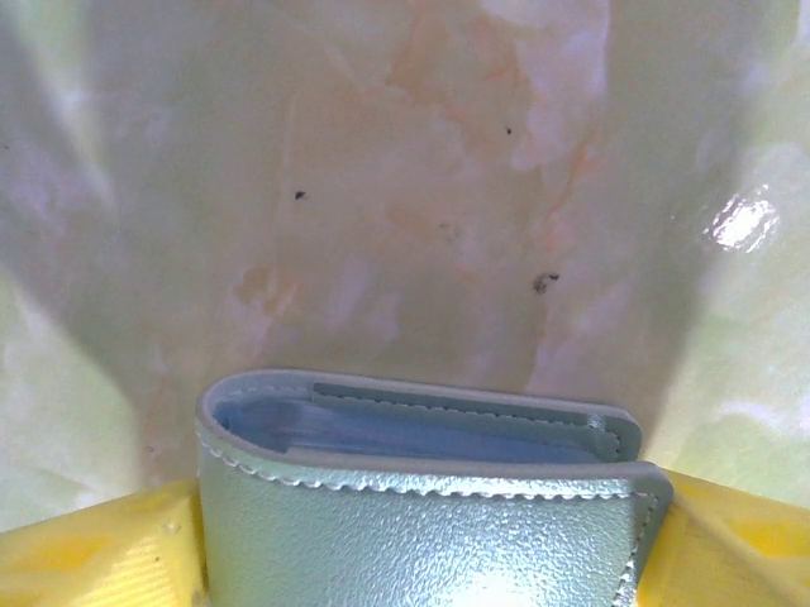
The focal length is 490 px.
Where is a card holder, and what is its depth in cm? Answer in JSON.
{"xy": [424, 519], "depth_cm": 6.4}
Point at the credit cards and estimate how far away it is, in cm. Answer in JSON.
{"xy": [418, 436], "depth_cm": 8.4}
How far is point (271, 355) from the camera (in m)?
0.088
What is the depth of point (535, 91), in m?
0.072
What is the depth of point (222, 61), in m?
0.072
